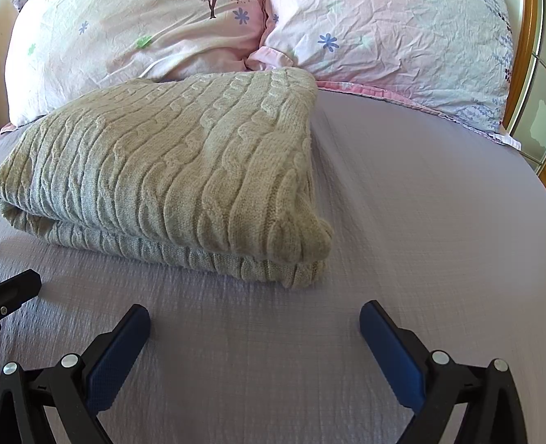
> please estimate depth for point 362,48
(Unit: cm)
24.2 cm or so.
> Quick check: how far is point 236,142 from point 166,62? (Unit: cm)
Approximately 26.4 cm.
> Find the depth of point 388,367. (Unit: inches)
Estimated at 2.9 in.
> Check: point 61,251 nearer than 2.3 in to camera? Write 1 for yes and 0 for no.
0
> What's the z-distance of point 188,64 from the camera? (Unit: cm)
Estimated at 26.1 cm.
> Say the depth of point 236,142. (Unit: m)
I'd say 0.096 m.
